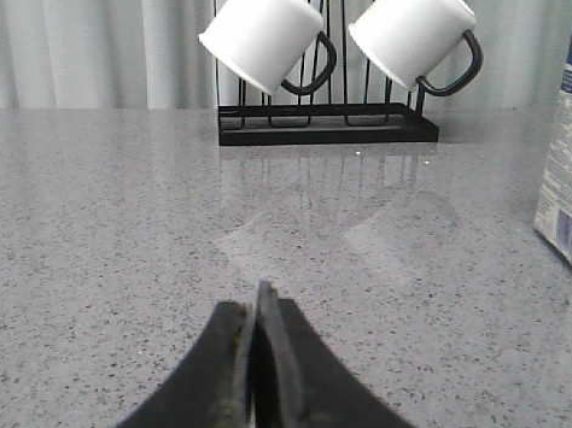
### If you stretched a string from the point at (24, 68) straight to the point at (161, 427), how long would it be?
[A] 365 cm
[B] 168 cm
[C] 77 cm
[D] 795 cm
[C] 77 cm

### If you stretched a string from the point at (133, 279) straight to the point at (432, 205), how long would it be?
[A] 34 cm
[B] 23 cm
[B] 23 cm

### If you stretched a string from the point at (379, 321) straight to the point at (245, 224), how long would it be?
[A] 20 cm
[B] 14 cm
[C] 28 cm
[B] 14 cm

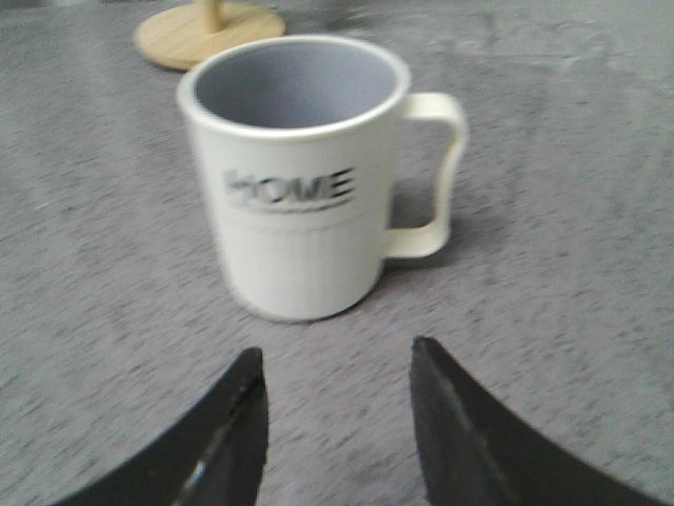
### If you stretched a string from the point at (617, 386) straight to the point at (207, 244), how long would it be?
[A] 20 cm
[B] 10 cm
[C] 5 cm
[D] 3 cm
[A] 20 cm

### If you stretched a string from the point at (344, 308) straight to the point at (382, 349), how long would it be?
3 cm

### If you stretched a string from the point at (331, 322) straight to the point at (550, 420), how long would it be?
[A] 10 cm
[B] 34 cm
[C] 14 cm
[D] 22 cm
[A] 10 cm

